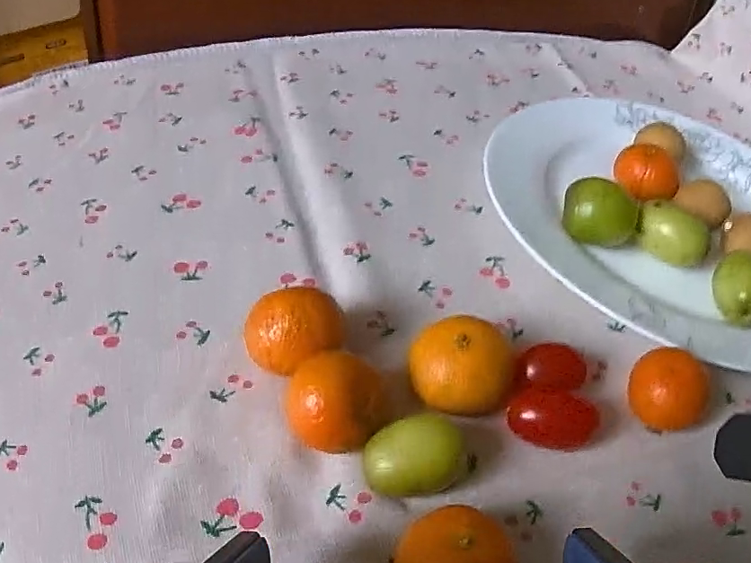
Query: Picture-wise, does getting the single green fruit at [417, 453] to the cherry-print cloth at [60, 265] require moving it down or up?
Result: up
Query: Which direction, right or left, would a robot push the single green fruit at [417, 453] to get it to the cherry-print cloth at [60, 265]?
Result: left
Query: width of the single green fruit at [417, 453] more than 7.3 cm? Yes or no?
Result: No
